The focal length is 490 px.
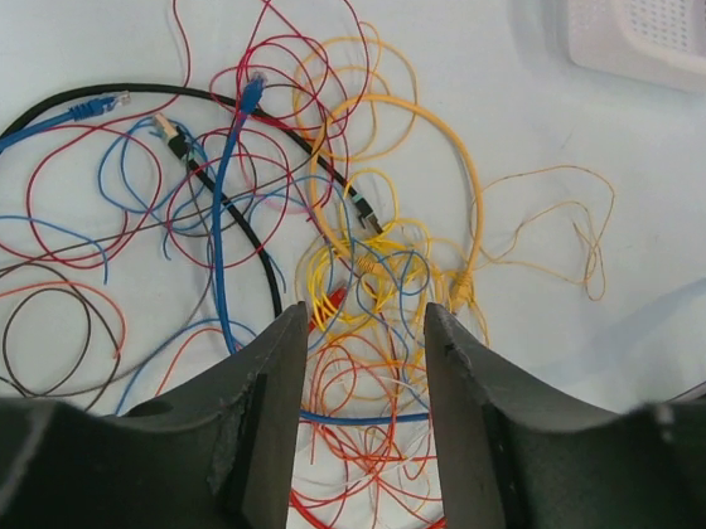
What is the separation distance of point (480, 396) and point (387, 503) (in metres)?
0.387

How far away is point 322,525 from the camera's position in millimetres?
403

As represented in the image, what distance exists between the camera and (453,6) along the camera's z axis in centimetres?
48.0

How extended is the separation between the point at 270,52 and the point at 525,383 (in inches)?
15.93

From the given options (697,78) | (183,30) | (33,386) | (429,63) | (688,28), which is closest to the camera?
(33,386)

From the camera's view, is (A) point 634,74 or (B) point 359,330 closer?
(B) point 359,330

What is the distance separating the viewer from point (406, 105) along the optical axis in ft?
1.481

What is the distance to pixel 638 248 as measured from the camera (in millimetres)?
528

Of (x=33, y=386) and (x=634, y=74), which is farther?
(x=634, y=74)

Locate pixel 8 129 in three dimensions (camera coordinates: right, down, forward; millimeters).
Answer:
(-246, -97, 356)

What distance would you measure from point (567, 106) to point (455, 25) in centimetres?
14.9

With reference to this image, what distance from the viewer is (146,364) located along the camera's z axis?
0.375m

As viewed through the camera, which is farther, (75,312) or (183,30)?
(183,30)

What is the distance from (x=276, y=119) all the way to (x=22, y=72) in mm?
186

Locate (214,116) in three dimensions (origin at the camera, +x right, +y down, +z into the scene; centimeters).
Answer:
(-11.2, -12.1, 40.3)

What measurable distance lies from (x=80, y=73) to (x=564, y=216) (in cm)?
45.3

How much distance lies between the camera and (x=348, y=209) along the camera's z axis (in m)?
0.429

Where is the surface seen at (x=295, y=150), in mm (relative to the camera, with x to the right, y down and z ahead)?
(-49, -97, 420)

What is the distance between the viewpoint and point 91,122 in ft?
1.232

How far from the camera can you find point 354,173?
0.435 metres

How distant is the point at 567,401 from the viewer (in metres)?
0.079

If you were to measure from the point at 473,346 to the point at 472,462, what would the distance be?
3.0 centimetres

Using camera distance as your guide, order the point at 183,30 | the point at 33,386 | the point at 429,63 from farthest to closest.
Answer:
the point at 429,63, the point at 183,30, the point at 33,386
